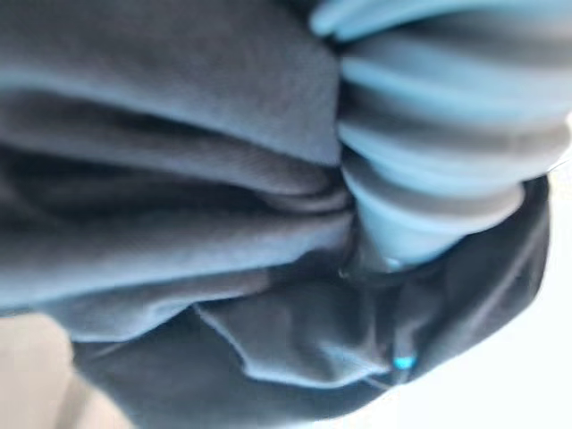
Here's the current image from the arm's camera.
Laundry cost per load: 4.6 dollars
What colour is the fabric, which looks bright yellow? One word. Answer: Dark
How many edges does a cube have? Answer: 12 edges
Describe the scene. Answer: A blurry close-up shows dark fabric bunched into folds beside a pale, ribbed gripper finger. A small bright blue spot sits near the bottom of the fabric. The background is pale, with a very bright area at the lower right.
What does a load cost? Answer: 4.6 dollars
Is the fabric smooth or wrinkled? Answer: The fabric is wrinkled and bunched into folds.
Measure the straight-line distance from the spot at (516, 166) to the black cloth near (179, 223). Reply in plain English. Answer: I get 8 centimeters.
